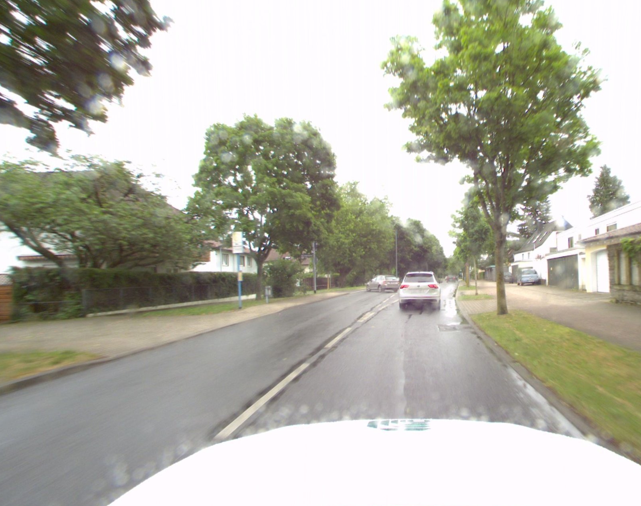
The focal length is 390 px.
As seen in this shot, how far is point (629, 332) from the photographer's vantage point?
6678 mm

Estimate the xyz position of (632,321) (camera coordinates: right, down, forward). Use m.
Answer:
(7.27, 1.57, 7.76)

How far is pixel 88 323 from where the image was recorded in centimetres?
1466

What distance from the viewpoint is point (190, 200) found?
20763 millimetres

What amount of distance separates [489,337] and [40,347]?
9.69m

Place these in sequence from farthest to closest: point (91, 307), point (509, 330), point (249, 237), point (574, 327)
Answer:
point (249, 237) → point (91, 307) → point (509, 330) → point (574, 327)

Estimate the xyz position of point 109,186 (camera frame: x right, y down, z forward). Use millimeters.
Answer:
(-8966, -2866, 19416)

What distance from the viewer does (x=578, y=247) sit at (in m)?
22.1

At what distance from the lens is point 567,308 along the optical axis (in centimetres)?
1154

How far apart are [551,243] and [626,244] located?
190 feet

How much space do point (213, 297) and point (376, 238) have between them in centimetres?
2880

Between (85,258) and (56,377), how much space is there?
16.0 m

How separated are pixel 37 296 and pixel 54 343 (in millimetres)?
9587

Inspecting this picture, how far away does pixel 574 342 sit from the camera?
21.1 ft

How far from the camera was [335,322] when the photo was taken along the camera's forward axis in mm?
12095

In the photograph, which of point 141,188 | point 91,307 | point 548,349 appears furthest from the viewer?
point 141,188

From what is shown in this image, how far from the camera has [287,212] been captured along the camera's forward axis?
20903mm

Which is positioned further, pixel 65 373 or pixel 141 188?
pixel 141 188

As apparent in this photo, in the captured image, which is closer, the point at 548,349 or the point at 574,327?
the point at 548,349

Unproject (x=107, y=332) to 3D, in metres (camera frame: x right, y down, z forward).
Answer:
(-5.51, 2.15, 11.61)

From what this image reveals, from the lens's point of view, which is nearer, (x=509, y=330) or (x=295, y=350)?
(x=295, y=350)

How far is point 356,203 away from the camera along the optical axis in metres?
52.0

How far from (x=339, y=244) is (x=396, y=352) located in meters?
37.3
